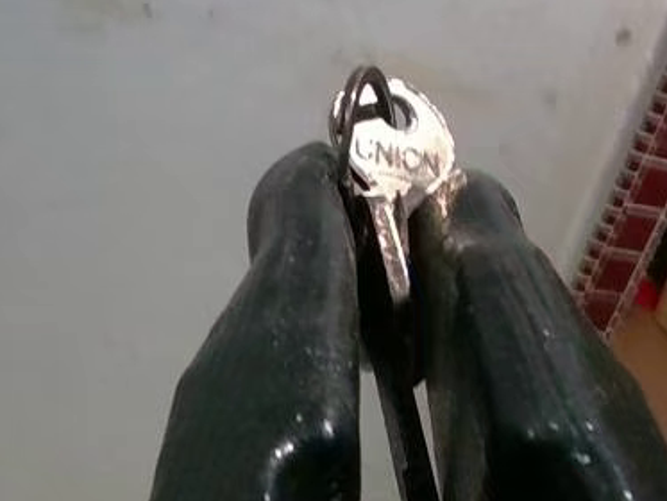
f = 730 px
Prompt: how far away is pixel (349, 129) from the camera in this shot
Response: Maybe 9.2 cm.

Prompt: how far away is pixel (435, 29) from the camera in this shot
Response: Maybe 65.5 cm.

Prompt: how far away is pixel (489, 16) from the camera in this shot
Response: Maybe 66.4 cm.

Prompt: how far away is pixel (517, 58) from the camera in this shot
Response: Maybe 68.8 cm.

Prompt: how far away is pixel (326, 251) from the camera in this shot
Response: Maybe 7.5 cm.

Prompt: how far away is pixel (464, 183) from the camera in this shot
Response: Maybe 8.7 cm.

